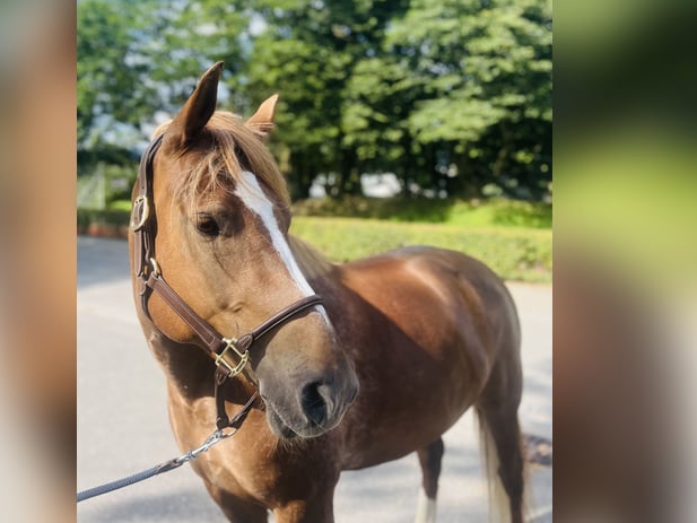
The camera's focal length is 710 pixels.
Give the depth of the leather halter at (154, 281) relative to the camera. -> 1.213 m
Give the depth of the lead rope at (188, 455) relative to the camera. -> 1.249 m
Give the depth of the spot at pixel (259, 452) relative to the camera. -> 1.320 m
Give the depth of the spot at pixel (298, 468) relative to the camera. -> 1.342 m
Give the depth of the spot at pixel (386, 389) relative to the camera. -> 1.526 m
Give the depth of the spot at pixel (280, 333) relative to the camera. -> 1.116 m
